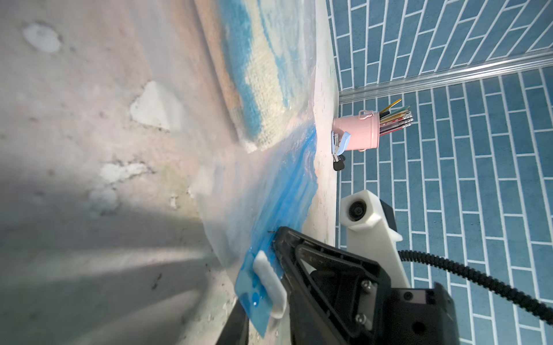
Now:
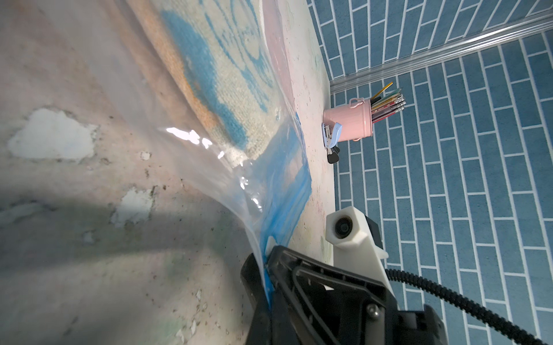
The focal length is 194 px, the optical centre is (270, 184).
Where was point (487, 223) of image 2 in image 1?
[479, 241]
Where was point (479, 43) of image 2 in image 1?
[482, 72]
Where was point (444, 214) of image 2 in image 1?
[439, 229]
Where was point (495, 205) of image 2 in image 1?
[487, 224]
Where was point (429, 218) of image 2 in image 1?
[425, 232]
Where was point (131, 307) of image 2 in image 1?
[196, 271]
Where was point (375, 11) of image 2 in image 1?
[390, 31]
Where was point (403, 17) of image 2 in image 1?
[414, 39]
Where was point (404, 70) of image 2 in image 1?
[410, 89]
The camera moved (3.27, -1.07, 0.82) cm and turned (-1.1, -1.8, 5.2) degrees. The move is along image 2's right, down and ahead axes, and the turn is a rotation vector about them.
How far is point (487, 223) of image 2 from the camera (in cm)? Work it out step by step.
In image 1: (479, 241)
Lens distortion: small
Corrected for the turn = (479, 241) rotated by (1.1, 1.8, -5.2) degrees = (496, 219)
Disparity in x = 496 - 487 = 9 px, too small to triangulate
Estimated depth: about 49.6 cm
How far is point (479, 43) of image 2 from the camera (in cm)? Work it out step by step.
In image 1: (482, 72)
Lens distortion: small, but non-square pixels can throw off triangulation
Estimated depth: about 55.0 cm
